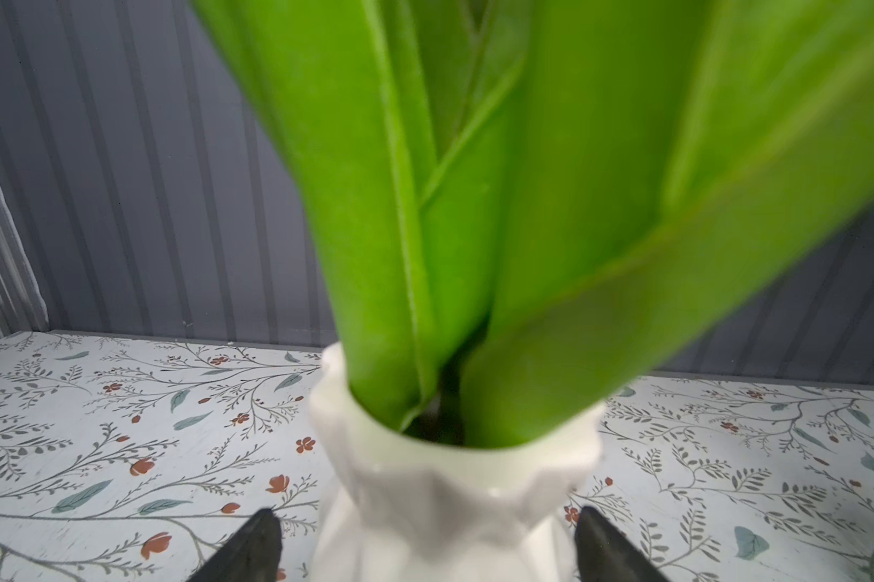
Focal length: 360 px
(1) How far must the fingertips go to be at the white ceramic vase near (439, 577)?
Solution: Roughly 4.0 centimeters.
